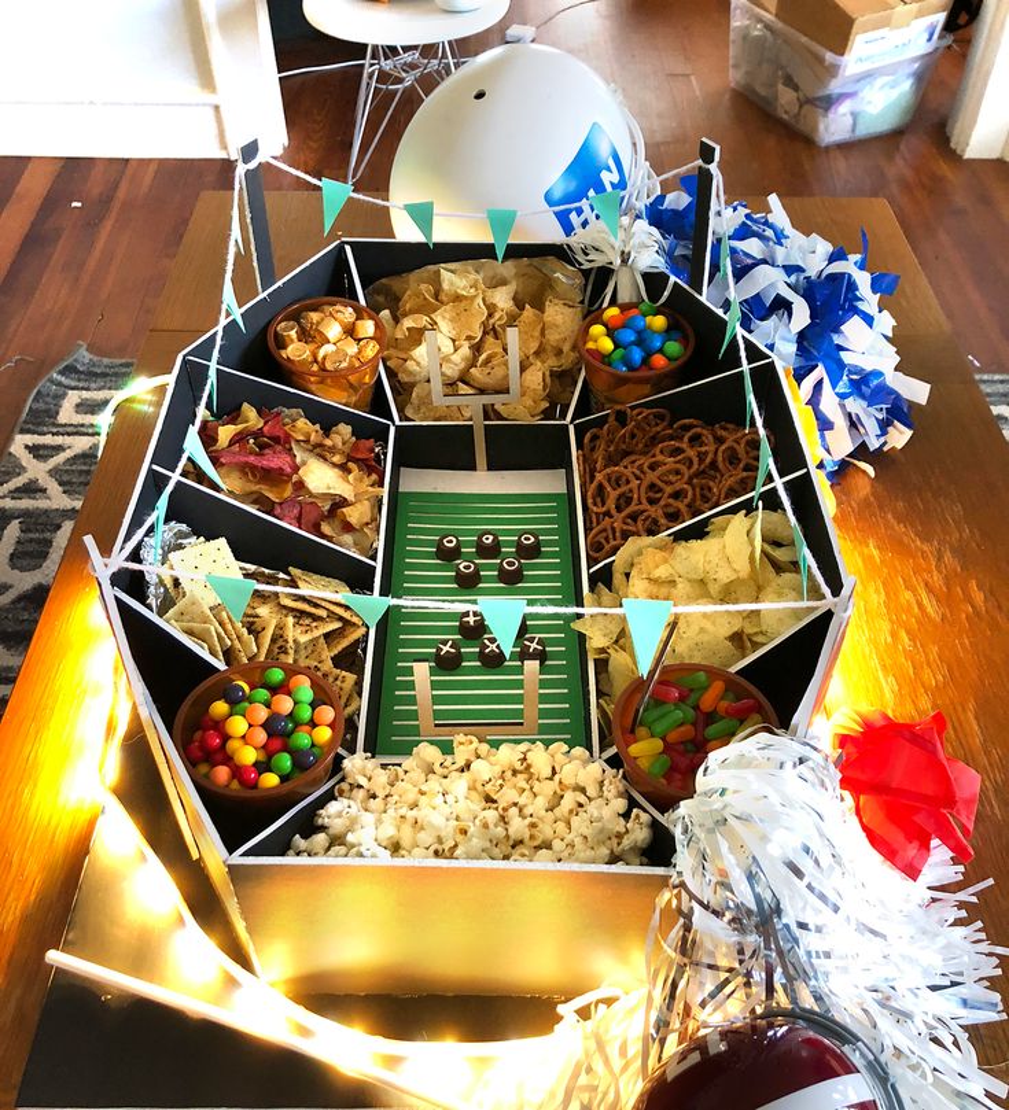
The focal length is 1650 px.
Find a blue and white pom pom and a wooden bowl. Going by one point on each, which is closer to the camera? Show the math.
Blue and white pom pom: pixel (807, 319), depth ≈ 157.2 cm
Wooden bowl: pixel (275, 792), depth ≈ 113.8 cm
Compare the depths: 113.8 < 157.2
Answer: wooden bowl
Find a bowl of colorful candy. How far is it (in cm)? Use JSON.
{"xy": [260, 734], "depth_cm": 116.5}
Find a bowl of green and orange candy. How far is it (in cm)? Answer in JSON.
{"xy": [682, 726], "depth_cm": 117.4}
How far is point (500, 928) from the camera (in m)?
1.09
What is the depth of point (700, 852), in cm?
90.2
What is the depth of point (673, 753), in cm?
116.4
